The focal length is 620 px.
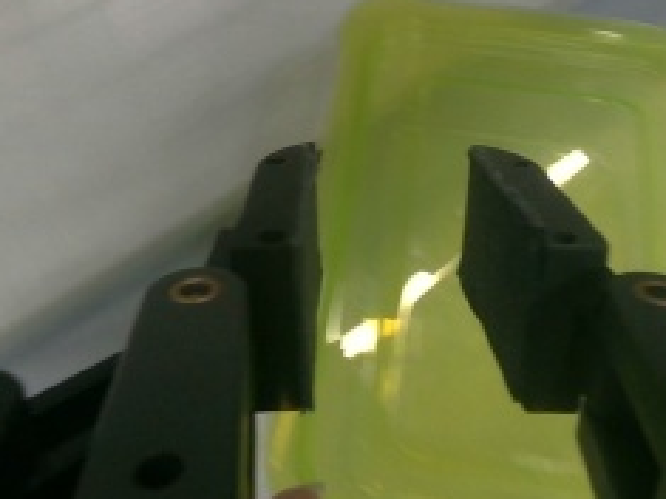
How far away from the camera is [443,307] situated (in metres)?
0.190

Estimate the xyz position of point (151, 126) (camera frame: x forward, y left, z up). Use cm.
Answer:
(20.9, 6.2, 4.2)

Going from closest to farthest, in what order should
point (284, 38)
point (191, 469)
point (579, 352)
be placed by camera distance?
point (191, 469) < point (579, 352) < point (284, 38)

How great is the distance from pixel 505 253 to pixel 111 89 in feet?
0.562

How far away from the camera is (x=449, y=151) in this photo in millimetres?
205

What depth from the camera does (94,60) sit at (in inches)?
8.71

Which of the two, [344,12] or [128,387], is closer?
[128,387]

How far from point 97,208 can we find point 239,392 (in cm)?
15.3

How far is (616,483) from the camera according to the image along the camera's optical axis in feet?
0.238

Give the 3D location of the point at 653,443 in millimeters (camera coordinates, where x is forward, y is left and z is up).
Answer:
(62, -32, -19)

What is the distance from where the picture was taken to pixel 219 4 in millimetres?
231

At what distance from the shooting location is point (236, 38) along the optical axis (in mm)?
224

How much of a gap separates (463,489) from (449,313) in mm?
50

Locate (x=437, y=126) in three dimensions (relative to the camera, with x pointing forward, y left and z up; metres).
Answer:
(0.206, -0.036, 0.042)

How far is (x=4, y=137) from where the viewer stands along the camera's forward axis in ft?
0.686

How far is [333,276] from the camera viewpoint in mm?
190

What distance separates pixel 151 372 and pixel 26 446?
15 millimetres

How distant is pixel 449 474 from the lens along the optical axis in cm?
17.2

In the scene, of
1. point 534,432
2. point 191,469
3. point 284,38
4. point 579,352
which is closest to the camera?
point 191,469

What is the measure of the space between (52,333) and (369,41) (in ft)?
0.435

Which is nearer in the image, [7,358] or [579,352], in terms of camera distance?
[579,352]

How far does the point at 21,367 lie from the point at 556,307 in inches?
6.52

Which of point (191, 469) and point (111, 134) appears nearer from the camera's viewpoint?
point (191, 469)
